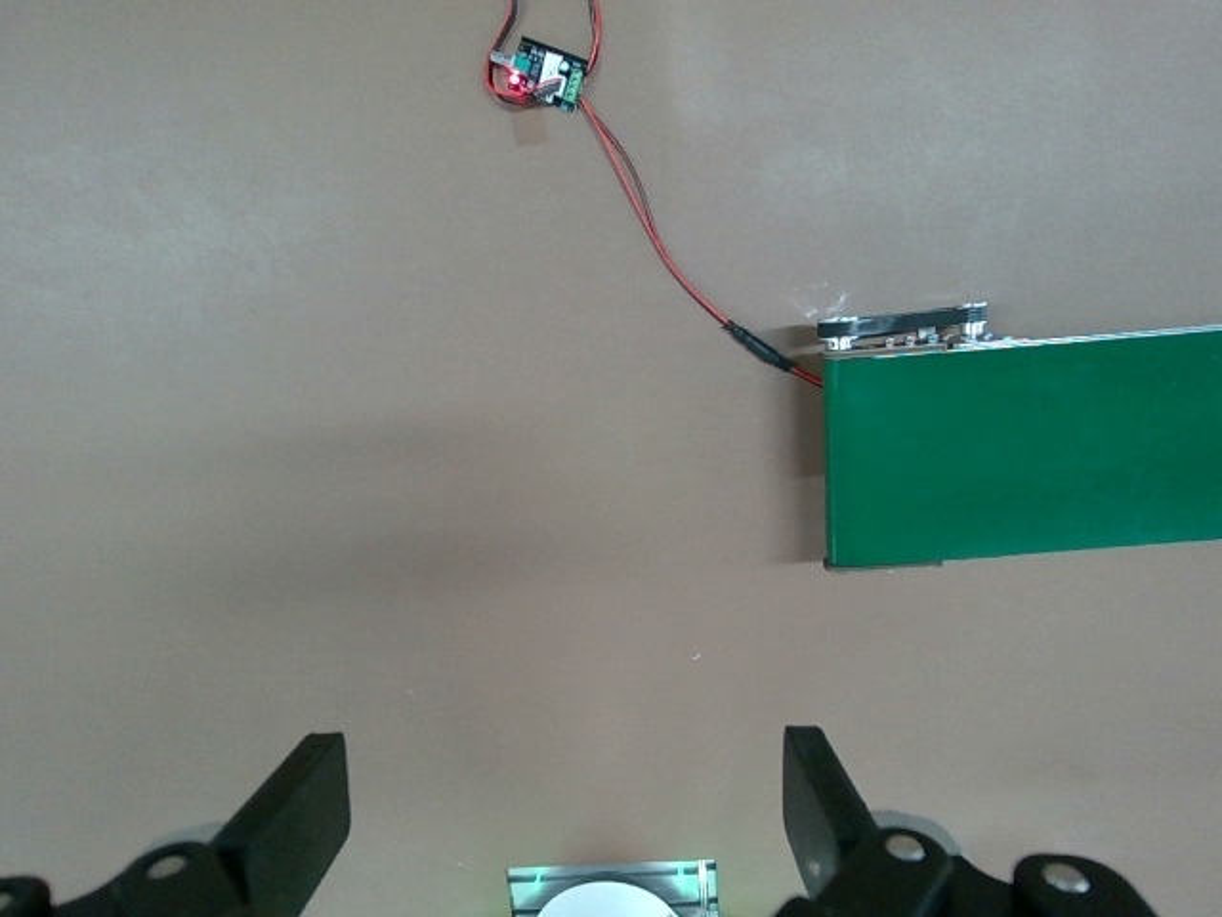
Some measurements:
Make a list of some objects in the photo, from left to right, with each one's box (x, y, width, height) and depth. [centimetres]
small circuit board: [510, 36, 78, 77]; 50.5 cm
green rectangular box: [825, 325, 397, 242]; 50.2 cm

